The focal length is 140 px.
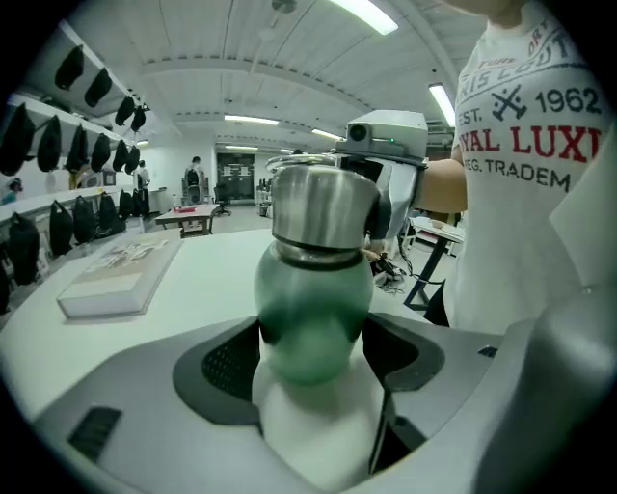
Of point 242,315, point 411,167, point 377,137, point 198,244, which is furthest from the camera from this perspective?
point 198,244

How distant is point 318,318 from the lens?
7.6 cm

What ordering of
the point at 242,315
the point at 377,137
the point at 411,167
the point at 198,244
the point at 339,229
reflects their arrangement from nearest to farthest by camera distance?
1. the point at 339,229
2. the point at 411,167
3. the point at 377,137
4. the point at 242,315
5. the point at 198,244

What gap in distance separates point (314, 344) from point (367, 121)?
20.9 centimetres

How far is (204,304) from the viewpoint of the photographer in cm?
15.0

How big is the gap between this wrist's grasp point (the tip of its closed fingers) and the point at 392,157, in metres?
0.151

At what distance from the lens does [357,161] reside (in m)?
0.135

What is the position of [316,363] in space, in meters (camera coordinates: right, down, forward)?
(0.005, 0.088, 0.091)

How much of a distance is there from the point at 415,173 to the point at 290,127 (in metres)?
4.827

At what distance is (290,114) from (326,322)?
14.711ft

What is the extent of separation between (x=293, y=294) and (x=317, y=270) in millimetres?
19

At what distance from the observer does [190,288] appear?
0.562 ft

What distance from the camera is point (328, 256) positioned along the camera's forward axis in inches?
2.85

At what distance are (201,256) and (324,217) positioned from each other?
0.306 metres

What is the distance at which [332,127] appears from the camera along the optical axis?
11.936 feet

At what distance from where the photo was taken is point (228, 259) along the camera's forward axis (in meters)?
0.261

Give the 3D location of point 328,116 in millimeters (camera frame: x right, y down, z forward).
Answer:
(455, -3282, 2980)

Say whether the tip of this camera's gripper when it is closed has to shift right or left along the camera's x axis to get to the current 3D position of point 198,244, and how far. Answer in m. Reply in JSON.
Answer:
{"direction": "left", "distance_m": 0.287}

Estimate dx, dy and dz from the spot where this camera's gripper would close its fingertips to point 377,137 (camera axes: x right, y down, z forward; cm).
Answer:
(6.2, -16.6, 1.4)

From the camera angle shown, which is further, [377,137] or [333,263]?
[377,137]

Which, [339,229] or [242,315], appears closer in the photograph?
[339,229]

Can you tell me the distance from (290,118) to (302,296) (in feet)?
15.272

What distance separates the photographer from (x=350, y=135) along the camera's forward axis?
0.423 ft

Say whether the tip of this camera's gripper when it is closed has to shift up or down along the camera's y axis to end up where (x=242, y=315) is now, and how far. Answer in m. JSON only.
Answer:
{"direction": "down", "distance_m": 0.025}

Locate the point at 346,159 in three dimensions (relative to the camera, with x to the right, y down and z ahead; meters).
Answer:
(0.037, -0.089, 0.136)

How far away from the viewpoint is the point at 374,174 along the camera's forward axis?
0.410 ft

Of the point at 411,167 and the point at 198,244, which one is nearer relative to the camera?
the point at 411,167
